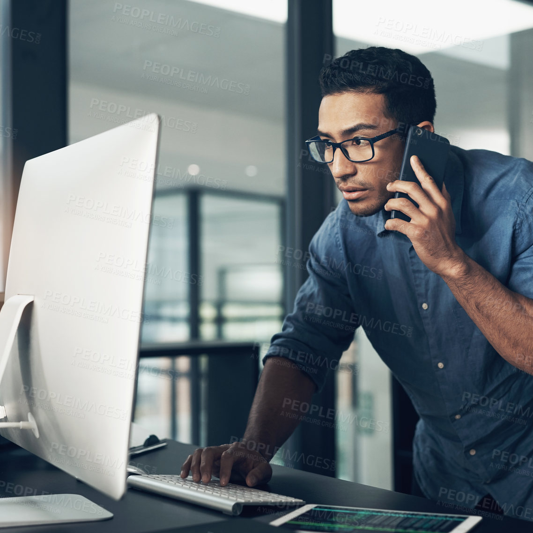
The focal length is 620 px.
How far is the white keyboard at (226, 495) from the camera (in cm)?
97.7
